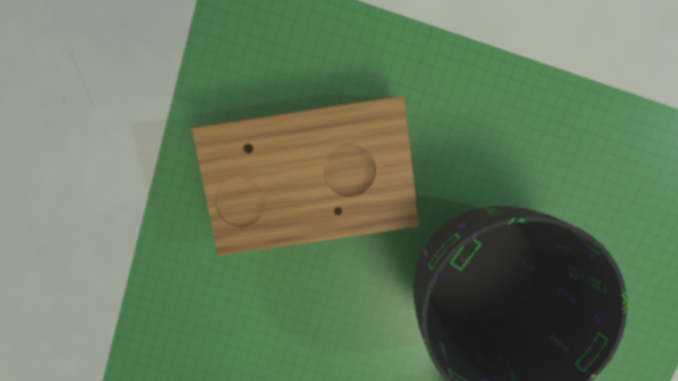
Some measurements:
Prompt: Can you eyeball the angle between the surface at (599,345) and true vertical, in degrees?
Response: 1

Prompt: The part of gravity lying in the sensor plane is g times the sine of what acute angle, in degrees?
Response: 8

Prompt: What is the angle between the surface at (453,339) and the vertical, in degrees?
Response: 14

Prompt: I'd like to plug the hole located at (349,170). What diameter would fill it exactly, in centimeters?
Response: 4

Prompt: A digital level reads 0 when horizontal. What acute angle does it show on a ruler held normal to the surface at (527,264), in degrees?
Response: 88

